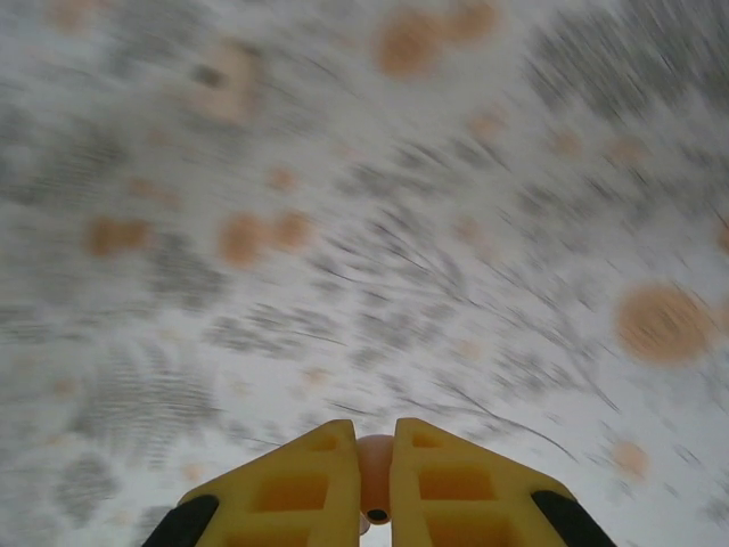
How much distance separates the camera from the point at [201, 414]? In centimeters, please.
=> 31.5 cm
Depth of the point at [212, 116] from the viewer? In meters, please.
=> 0.342 m
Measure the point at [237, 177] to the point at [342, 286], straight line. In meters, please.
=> 0.120 m
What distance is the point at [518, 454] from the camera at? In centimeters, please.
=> 23.2 cm
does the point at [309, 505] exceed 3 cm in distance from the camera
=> Yes
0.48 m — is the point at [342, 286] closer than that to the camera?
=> Yes
